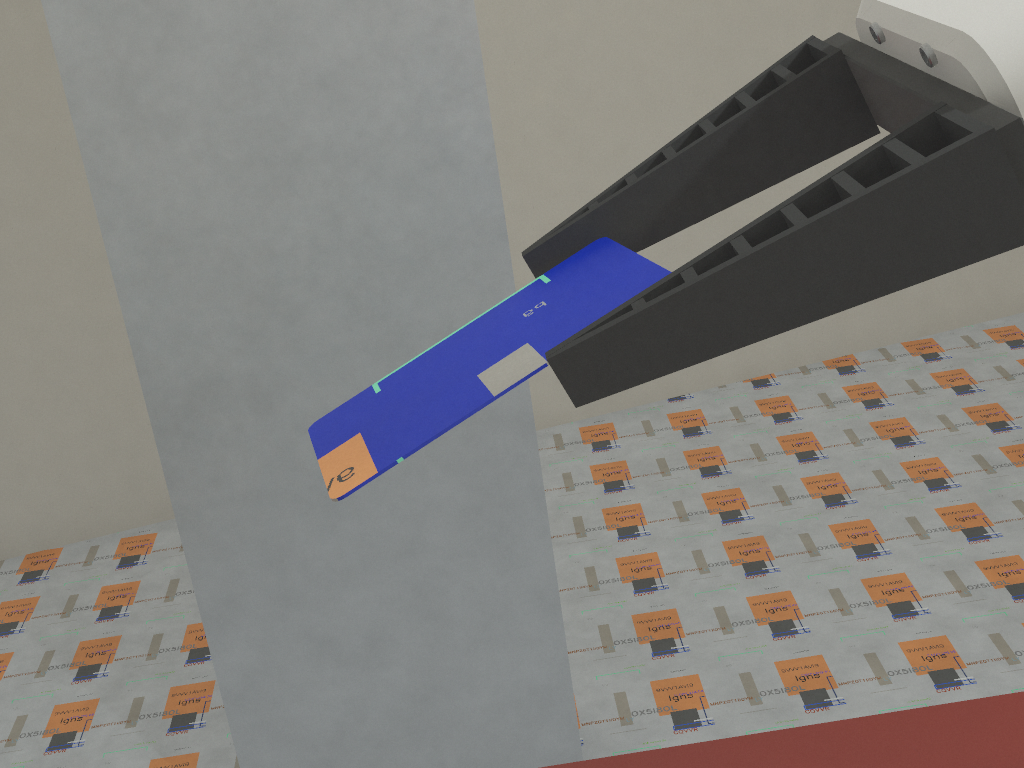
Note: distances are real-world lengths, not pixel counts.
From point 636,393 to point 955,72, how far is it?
2.776m

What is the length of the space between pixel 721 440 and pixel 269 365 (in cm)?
140.3

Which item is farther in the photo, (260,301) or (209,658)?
(209,658)

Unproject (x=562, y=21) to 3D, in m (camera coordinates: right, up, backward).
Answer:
(0.098, 0.703, -2.719)

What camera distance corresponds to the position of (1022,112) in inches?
10.12

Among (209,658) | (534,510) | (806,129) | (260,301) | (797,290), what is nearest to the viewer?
(797,290)

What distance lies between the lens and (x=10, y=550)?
278.2 cm

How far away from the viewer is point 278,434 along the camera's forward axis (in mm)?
1667

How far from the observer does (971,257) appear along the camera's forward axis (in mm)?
253

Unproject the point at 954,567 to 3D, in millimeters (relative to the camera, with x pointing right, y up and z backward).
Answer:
(722, -299, -2287)

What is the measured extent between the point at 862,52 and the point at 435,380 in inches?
4.92

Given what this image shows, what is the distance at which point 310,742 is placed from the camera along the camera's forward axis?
183.3cm

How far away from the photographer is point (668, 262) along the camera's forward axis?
2953 mm

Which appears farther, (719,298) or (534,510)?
(534,510)

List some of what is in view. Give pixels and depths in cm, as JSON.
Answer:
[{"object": "card", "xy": [473, 365], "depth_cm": 31.3}]

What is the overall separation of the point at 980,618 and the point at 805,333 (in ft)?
3.502

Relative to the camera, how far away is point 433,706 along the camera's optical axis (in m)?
1.826

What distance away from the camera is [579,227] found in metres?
0.342
